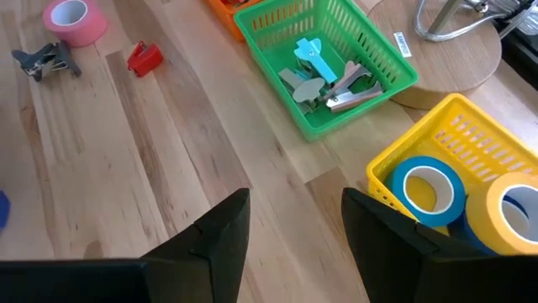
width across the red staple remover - 38 mm
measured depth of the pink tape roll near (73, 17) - 331 mm
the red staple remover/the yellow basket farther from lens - The red staple remover
